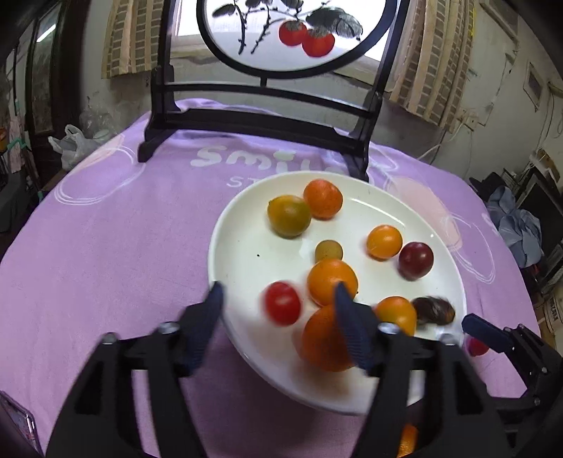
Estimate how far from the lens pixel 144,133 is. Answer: Seen from the camera, pixel 144,133 lies at a depth of 267 mm.
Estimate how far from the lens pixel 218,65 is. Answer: Seen from the camera, pixel 218,65 lies at a depth of 694 mm.
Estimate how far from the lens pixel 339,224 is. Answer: Seen from the camera, pixel 339,224 lies at a depth of 237 mm.
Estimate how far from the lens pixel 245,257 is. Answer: Seen from the camera, pixel 245,257 lies at a depth of 182 mm.
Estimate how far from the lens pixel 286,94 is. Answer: Seen from the camera, pixel 286,94 lies at a depth of 272 mm.
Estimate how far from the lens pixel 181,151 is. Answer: Seen from the camera, pixel 181,151 lies at a depth of 301 mm.
